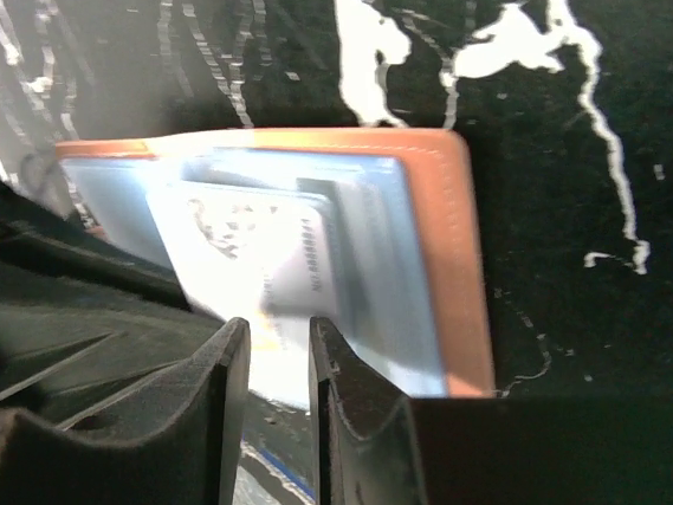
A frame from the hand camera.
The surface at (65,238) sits 157 millimeters from the camera.
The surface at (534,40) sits 88 millimeters from the camera.
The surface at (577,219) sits 99 millimeters from the camera.
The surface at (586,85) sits 86 millimeters from the camera.
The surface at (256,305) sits 164 millimeters from the camera.
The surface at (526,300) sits 117 millimeters from the camera.
